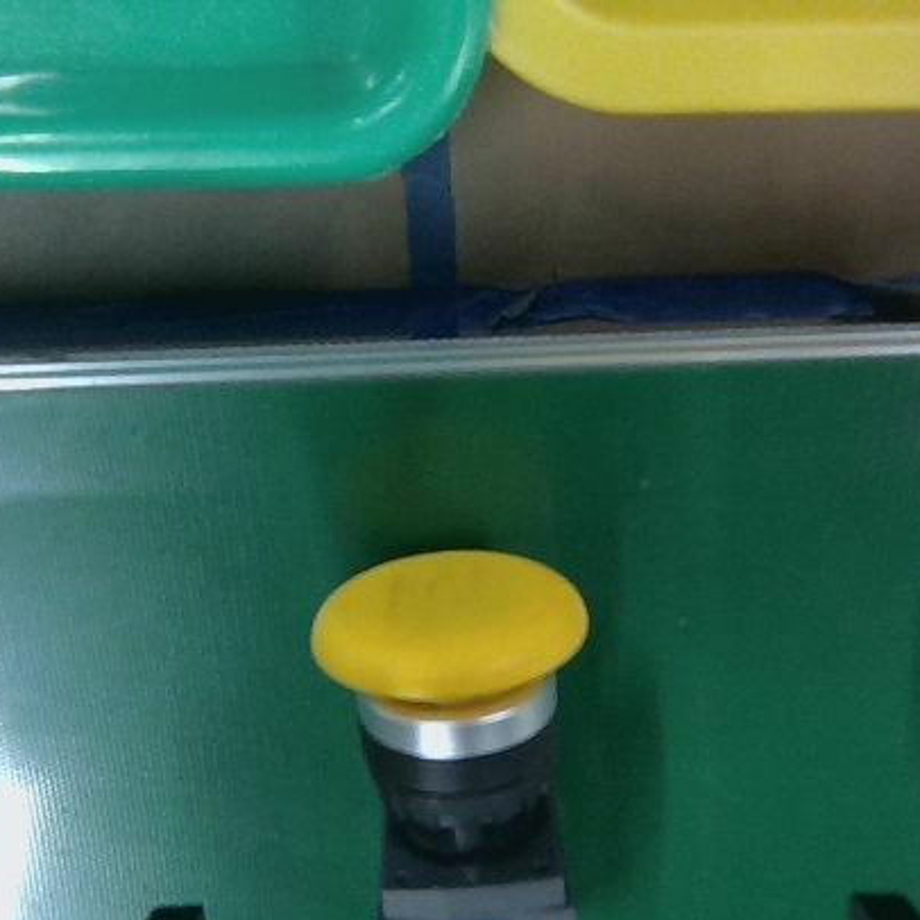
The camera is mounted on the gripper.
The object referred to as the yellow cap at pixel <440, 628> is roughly 4.1 centimeters long.
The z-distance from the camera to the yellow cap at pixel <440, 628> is 15.2 centimeters.
